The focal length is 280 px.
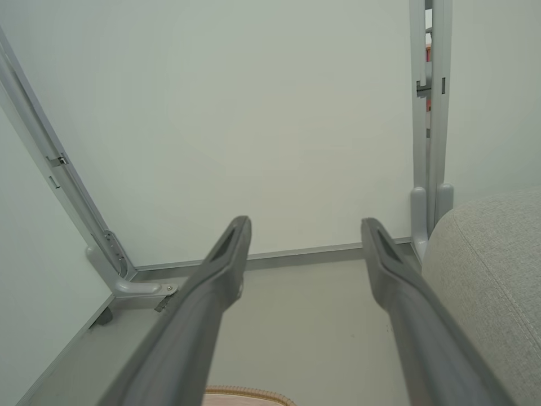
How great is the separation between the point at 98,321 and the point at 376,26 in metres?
1.06

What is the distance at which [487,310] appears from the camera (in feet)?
0.89

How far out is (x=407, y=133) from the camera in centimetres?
61.6

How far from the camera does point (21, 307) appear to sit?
2.035ft

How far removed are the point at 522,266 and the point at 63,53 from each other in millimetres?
948

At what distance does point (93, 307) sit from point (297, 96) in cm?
77.0

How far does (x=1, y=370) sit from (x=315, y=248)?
0.74 meters

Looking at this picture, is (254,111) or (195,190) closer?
(254,111)

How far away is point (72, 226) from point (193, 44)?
1.813 feet

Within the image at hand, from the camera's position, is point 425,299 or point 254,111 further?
point 254,111

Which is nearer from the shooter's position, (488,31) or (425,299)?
(425,299)

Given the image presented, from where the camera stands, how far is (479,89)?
0.54 meters

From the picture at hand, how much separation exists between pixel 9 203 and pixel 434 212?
3.242 ft

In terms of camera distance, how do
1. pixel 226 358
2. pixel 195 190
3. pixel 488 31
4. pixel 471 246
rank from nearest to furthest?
pixel 471 246, pixel 488 31, pixel 226 358, pixel 195 190

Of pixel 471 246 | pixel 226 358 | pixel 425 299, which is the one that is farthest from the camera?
pixel 226 358

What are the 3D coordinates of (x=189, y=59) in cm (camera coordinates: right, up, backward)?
(-17.9, 31.9, -62.7)

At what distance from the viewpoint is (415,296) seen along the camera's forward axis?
7.2cm

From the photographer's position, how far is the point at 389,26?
1.735 ft

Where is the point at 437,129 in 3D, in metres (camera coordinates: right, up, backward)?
(0.383, 0.169, -0.598)

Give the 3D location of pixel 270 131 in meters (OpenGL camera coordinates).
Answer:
(0.001, 0.172, -0.672)

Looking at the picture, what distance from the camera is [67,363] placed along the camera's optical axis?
0.77 m

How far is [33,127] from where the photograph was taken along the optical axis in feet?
2.32

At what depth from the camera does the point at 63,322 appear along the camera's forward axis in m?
0.70
